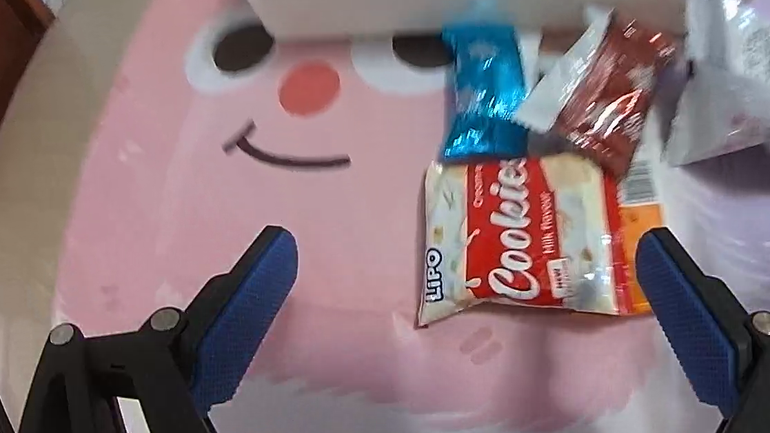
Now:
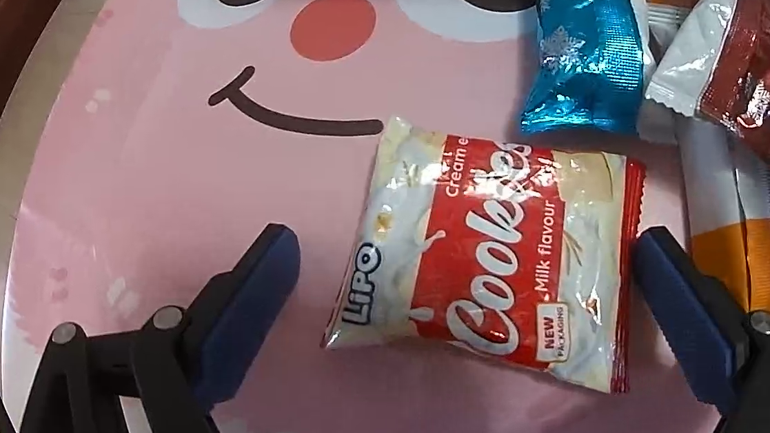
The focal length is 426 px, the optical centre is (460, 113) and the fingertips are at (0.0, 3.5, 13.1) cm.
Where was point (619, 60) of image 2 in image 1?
[510, 102]
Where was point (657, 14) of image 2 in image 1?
[546, 62]
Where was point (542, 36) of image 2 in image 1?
[457, 89]
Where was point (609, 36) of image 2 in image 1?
[504, 85]
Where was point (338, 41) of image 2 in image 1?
[314, 99]
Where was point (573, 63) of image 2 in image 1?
[477, 108]
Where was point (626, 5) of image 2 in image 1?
[518, 60]
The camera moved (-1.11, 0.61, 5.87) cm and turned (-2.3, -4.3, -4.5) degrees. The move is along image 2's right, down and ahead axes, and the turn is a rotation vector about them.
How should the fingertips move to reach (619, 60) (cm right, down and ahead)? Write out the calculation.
Same point in image 1: (510, 102)
Lens distortion: too large to triangulate
Depth by eye ≈ 11.2 cm
Right of the camera ≈ 4.4 cm
Down from the camera ≈ -1.5 cm
From the fingertips = (right, down, depth) - fingertips = (4.4, -1.5, 11.2) - (0.0, 3.5, 13.1) = (4.4, -5.0, -1.9) cm
If I closed now, would that point be between the fingertips? no
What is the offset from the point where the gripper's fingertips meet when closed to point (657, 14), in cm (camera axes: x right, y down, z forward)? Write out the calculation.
Same point in image 1: (546, 62)
Lens distortion: too large to triangulate
Depth by eye ≈ 13.6 cm
Right of the camera ≈ 7.0 cm
Down from the camera ≈ -3.5 cm
From the fingertips = (right, down, depth) - fingertips = (7.0, -3.5, 13.6) - (0.0, 3.5, 13.1) = (7.0, -7.0, 0.5) cm
If I closed now, would that point be between the fingertips? no
